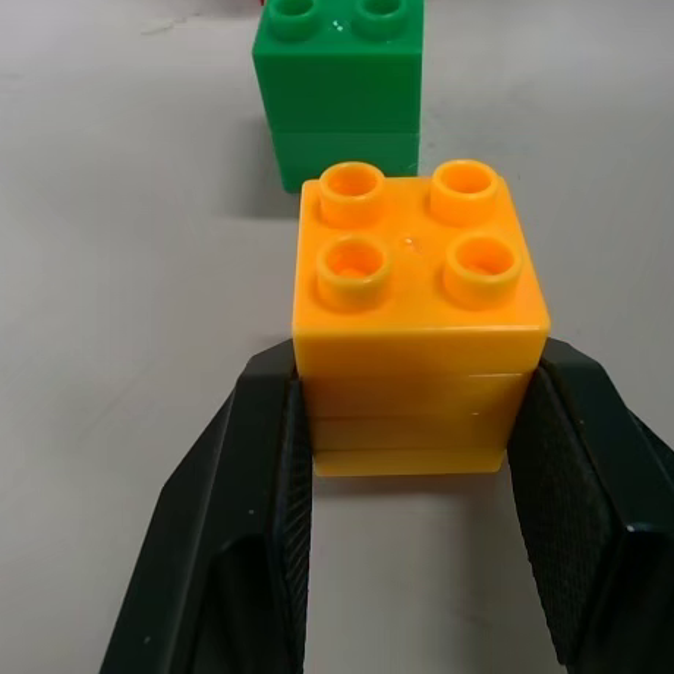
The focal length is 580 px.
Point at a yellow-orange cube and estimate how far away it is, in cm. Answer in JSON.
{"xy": [418, 324], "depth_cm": 7.3}
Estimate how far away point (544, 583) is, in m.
0.079
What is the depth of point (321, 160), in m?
0.126
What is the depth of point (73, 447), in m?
0.111
